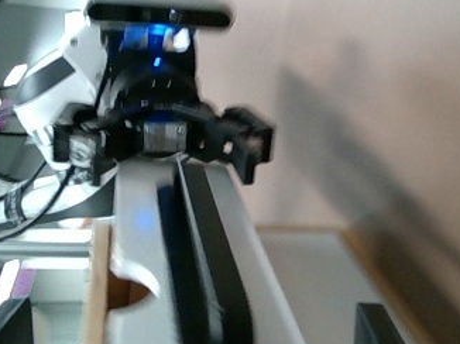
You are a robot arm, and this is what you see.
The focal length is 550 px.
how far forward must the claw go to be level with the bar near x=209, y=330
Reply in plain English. About 0.019 m, forward only.
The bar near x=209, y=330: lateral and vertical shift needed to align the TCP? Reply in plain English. 0.003 m to the right and 0.016 m down to line up with the bar near x=209, y=330.
